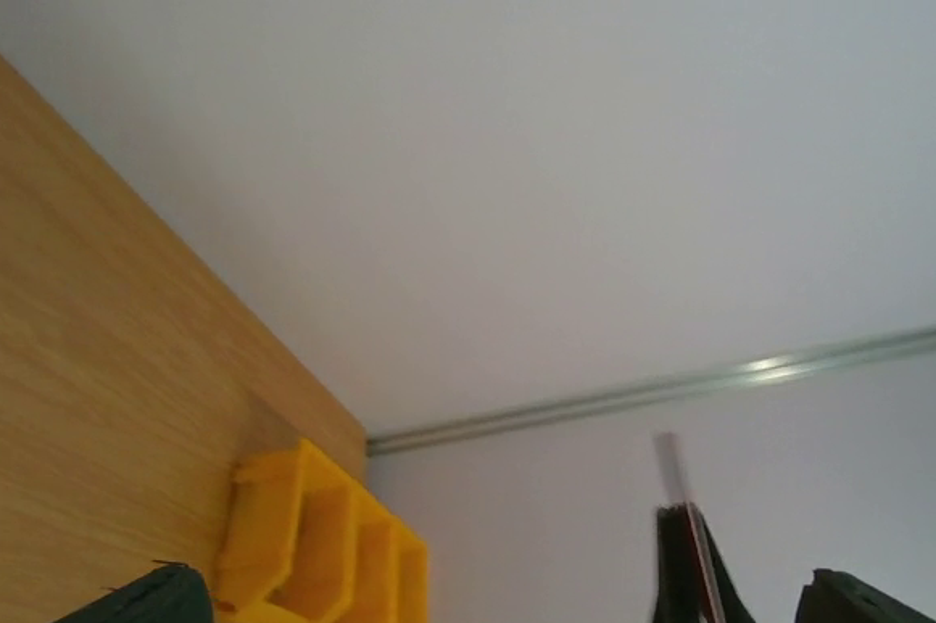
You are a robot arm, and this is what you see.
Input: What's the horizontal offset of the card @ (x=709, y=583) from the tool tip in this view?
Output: 5.8 cm to the right
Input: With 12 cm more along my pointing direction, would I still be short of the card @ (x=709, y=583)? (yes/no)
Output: no
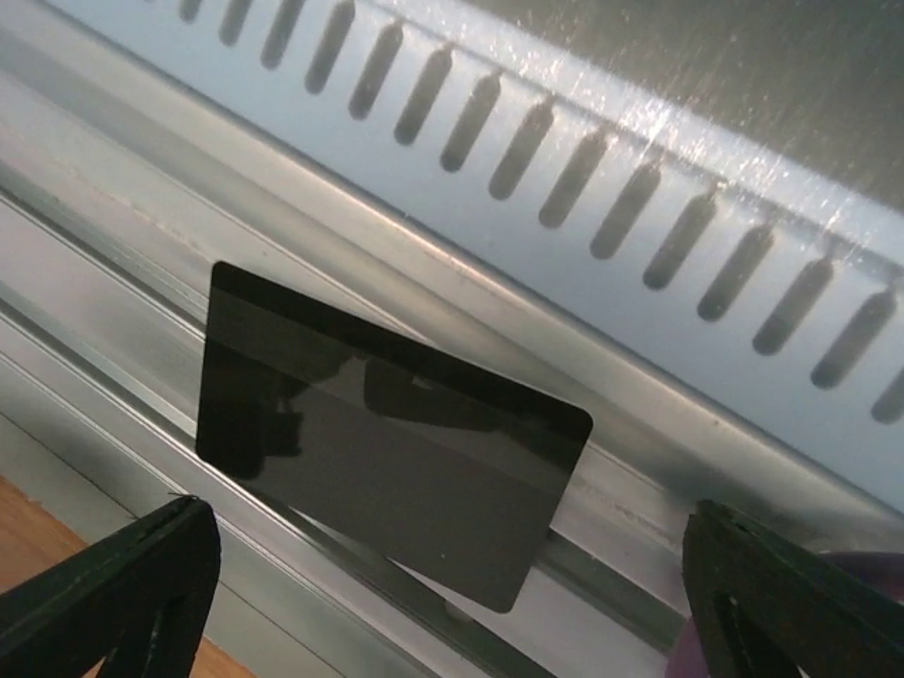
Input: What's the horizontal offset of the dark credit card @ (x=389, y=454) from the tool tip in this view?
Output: 1.4 cm to the left
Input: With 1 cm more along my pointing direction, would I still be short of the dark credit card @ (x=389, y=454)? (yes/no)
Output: yes
